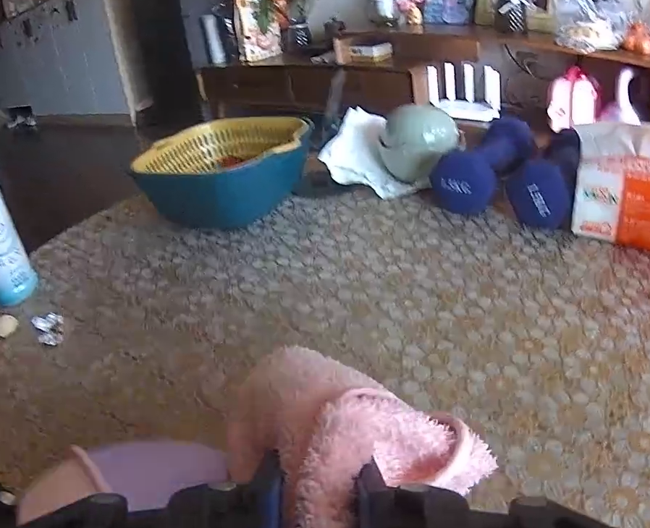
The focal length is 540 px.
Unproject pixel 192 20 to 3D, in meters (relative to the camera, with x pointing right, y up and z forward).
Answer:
(-0.611, 1.167, 2.320)

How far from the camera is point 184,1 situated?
2260 mm

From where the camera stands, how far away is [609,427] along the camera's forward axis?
26.7 centimetres

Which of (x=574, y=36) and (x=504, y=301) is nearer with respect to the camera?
(x=504, y=301)

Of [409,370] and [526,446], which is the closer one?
[526,446]

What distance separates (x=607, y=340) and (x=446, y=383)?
0.121 metres

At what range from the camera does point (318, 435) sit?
0.114 meters

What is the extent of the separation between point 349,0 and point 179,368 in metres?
2.116

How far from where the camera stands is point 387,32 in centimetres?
182.4

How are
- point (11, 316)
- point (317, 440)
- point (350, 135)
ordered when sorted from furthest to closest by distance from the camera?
point (350, 135) > point (11, 316) > point (317, 440)

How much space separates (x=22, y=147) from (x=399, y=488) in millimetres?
3935

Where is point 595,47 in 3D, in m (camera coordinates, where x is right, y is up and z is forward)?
(0.765, 0.647, 1.325)

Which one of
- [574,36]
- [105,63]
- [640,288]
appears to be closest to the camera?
[640,288]

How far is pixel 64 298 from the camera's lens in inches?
18.36

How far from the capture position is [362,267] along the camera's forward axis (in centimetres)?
44.0

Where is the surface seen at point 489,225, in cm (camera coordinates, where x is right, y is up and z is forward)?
(15.0, 3.8, 47.9)

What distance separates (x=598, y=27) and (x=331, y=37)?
1.104 m

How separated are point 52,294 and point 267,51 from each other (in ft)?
6.720

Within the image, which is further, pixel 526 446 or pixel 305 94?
pixel 305 94

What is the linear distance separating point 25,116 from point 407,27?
339.9cm

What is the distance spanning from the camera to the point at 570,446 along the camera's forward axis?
0.259 metres

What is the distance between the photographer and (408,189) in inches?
21.45

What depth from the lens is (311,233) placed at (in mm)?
501
